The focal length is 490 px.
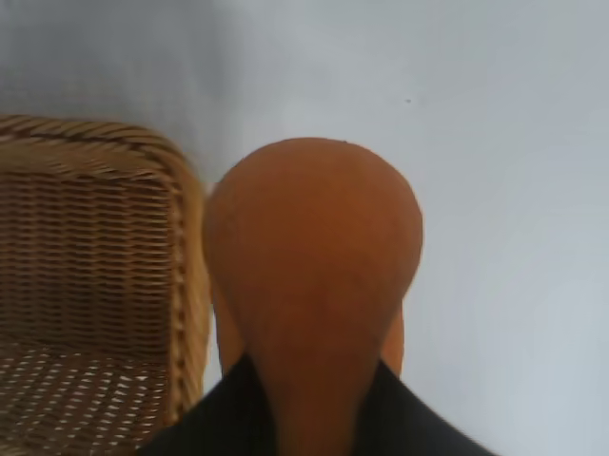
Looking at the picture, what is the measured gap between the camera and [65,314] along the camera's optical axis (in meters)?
0.314

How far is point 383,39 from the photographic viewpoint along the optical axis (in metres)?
0.281

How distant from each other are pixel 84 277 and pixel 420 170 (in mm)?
219

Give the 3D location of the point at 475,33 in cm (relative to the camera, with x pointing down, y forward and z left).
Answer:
(-10.3, 27.5, -9.3)

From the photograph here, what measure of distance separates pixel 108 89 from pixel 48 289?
0.432 feet

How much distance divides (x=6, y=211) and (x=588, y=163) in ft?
1.144

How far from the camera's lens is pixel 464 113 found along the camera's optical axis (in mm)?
281

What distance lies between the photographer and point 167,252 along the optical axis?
303mm

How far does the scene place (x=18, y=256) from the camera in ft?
1.019

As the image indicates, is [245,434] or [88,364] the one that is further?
[88,364]

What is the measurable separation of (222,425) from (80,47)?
294 mm

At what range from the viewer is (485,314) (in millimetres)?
294

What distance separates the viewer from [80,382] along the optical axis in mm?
298

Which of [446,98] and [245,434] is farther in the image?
[446,98]

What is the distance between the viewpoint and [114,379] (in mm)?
300

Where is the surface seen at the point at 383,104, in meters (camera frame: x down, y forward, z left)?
(-0.066, 0.285, -0.044)

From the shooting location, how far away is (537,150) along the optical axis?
0.915 feet

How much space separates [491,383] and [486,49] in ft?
0.646

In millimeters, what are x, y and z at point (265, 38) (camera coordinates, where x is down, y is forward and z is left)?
(-106, 288, 25)
